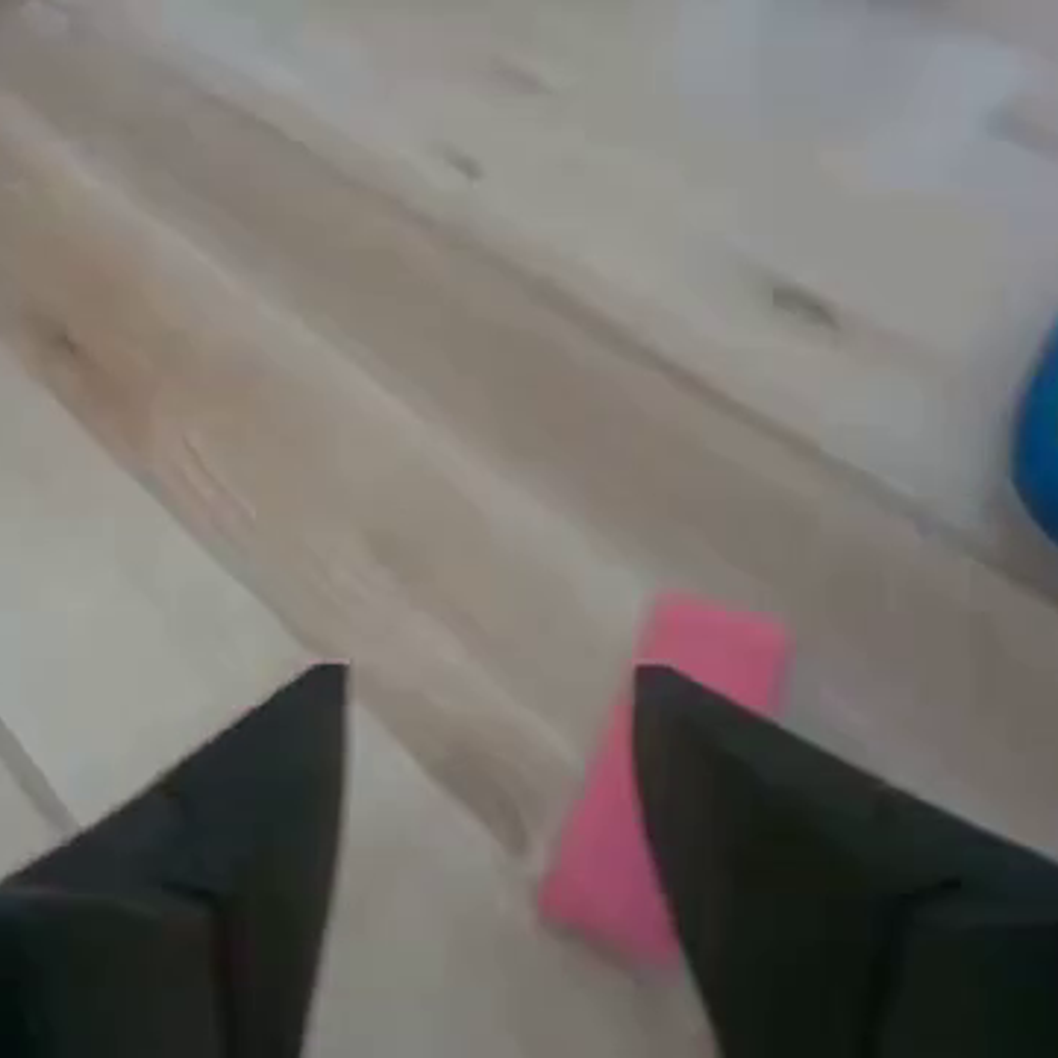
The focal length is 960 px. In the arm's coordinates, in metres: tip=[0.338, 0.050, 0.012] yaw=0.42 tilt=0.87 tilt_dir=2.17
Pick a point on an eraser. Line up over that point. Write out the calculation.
Eraser: at (606, 853)
Spot straight below the gripper: (518, 767)
Offset right in the image ≈ 0.011 m
Offset up in the image ≈ -0.013 m
Image right, in the arm's axes = (cos(yaw), sin(yaw)) = (cos(0.42), sin(0.42)) = (0.913, 0.408)
Image up, in the arm's axes = (-sin(yaw), cos(yaw)) = (-0.408, 0.913)
Move = offset right * image right + offset up * image up = 0.011 * (0.913, 0.408) + (-0.013) * (-0.408, 0.913) = (0.015, -0.007) m
Target = tip + move = (0.338, 0.050) + (0.015, -0.007) = (0.353, 0.043) m
Distance to move = sqrt(0.015^2 + (-0.007)^2) = 0.017 m
Lined up already (within 0.02 m)? 0.017 < 0.02, so yes
